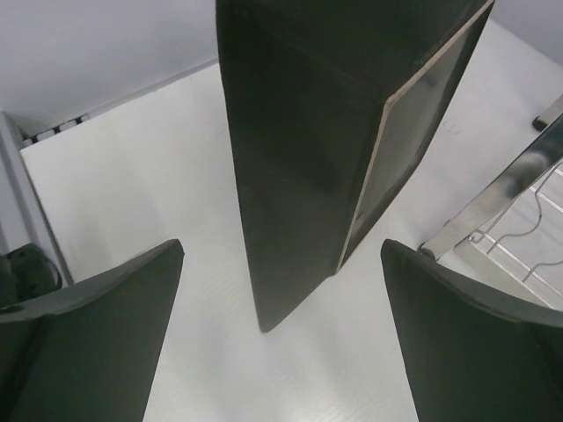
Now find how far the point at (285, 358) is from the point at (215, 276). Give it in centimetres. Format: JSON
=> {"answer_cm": 10.6}
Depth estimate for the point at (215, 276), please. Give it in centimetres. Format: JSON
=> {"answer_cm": 35.4}
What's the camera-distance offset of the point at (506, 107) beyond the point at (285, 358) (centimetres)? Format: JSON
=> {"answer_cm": 14.8}
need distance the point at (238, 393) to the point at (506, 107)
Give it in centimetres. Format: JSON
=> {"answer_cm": 49.1}
